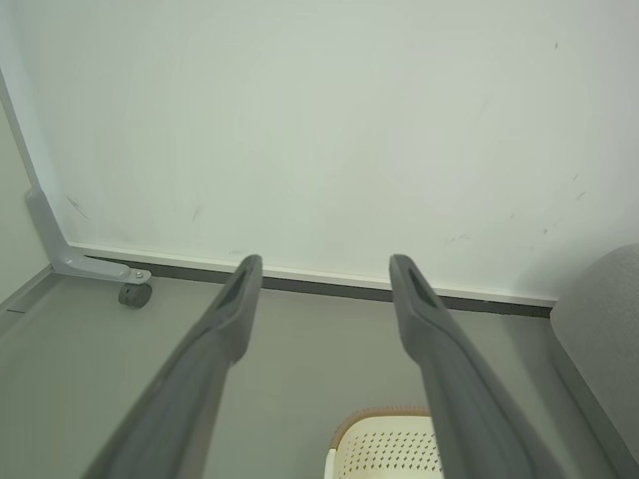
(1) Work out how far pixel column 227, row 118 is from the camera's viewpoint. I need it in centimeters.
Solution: 60.7 centimeters
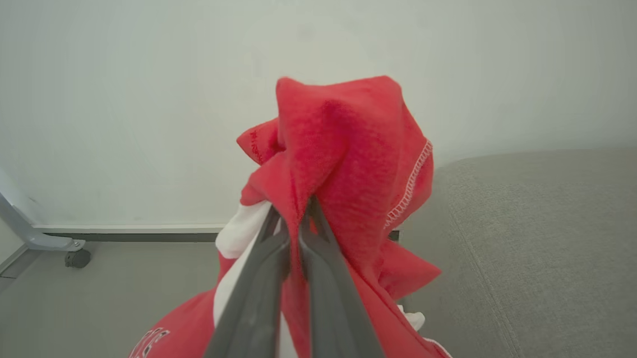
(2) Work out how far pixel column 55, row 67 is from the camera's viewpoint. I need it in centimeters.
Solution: 53.9 centimeters
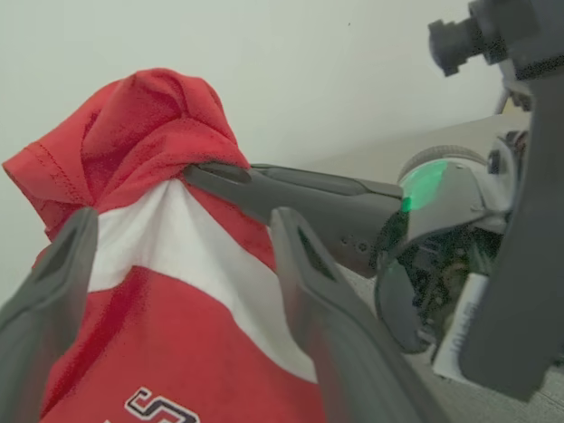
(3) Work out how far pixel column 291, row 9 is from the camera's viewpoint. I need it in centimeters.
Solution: 76.6 centimeters
